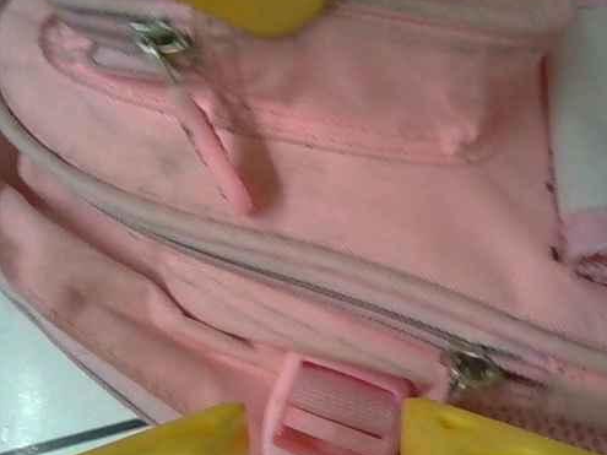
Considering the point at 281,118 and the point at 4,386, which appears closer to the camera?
the point at 281,118

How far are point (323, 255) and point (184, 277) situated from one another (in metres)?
0.038

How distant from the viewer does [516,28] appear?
0.102 m

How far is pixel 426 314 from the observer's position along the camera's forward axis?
10.1 cm

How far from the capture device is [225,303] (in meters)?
0.117

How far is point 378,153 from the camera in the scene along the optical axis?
11.5 cm

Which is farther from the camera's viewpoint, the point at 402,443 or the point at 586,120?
the point at 586,120

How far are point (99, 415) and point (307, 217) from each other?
125 mm

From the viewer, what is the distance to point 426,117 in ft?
0.372

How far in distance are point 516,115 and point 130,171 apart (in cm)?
10.1

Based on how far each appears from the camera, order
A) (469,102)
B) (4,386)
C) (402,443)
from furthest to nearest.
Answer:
1. (4,386)
2. (469,102)
3. (402,443)

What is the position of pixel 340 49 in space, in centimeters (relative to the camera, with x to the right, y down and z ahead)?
(0.8, -3.7, 10.2)

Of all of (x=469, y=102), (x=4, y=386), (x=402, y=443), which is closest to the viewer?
(x=402, y=443)

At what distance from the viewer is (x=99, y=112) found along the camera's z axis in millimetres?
121

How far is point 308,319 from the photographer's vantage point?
0.360 ft

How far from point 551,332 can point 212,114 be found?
0.287 ft

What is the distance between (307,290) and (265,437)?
0.112 feet

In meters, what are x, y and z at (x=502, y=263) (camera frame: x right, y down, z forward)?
(0.043, 0.008, 0.105)

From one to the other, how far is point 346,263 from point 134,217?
0.049 metres

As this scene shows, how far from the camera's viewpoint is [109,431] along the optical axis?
174mm

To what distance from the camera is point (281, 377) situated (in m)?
0.111

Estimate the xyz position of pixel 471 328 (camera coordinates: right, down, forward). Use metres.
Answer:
(0.035, 0.021, 0.099)
